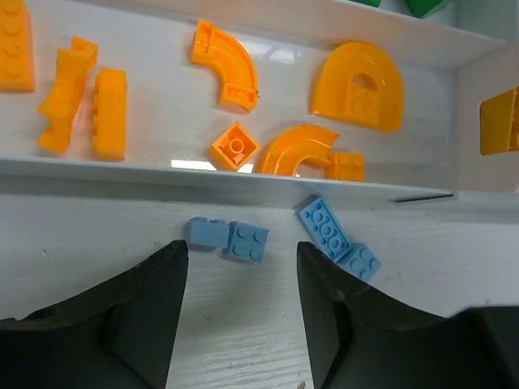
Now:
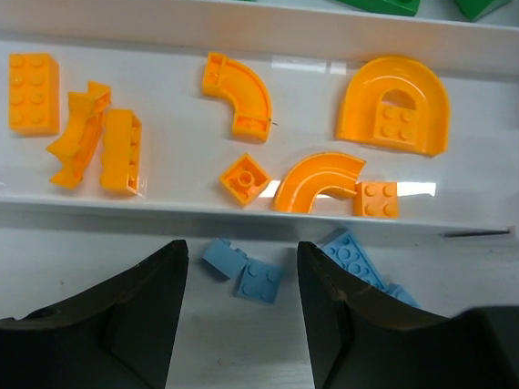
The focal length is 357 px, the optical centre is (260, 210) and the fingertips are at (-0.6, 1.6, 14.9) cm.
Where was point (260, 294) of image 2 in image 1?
[249, 253]
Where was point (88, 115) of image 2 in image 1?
[80, 74]
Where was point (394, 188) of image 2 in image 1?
[361, 159]
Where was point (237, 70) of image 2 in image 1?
[225, 41]
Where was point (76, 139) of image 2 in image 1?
[67, 100]
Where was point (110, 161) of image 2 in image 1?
[105, 123]
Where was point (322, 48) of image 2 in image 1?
[301, 28]
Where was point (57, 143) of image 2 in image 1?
[47, 103]
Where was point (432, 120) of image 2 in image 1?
[390, 102]
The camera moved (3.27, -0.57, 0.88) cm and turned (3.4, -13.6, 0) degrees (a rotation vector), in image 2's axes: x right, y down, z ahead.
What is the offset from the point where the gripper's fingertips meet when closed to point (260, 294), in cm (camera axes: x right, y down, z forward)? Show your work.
In image 1: (249, 253)
Lens distortion: small
With the camera's turn undone = (249, 253) rotated by (-3.4, 13.6, 0) degrees = (335, 276)
Disparity in x = 335 - 260 = 75 px
Pixels from centre = 335 - 260 = 75 px
Depth = (focal length · move right - pixels from centre · move ahead) / disparity = (357 · 3.27 - 75 · 0.88) / 75 = (1167.39 - 66) / 75 = 1101.39 / 75 = 14.7 cm
Right of the camera = (x - centre x) · depth / focal length = (260 - 260) · 14.7 / 357 = 0.0 cm
Down from the camera = (y - centre y) · depth / focal length = (294 - 210) · 14.7 / 357 = 3.5 cm
From the fingertips = (right, down, depth) - fingertips = (0.0, 3.5, 14.7) - (-0.6, 1.6, 14.9) = (0.6, 1.9, -0.2) cm
Would closing now pinch that exact spot? yes
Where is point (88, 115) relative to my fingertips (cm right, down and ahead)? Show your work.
In image 1: (80, 74)
Lens distortion: small
With the camera's turn undone = (80, 74) rotated by (-3.4, 13.6, 0) degrees = (179, 108)
Disparity in x = 179 - 88 = 91 px
Pixels from centre = 179 - 260 = -81 px
Depth = (focal length · move right - pixels from centre · move ahead) / disparity = (357 · 3.27 - (-81) · 0.88) / 91 = (1167.39 - (-71.28)) / 91 = 1238.67 / 91 = 13.6 cm
Right of the camera = (x - centre x) · depth / focal length = (88 - 260) · 13.6 / 357 = -6.6 cm
Down from the camera = (y - centre y) · depth / focal length = (115 - 210) · 13.6 / 357 = -3.6 cm
From the fingertips = (right, down, depth) - fingertips = (-6.6, -3.6, 13.6) - (-0.6, 1.6, 14.9) = (-6.0, -5.2, -1.3) cm
Would closing now pinch that exact spot? no
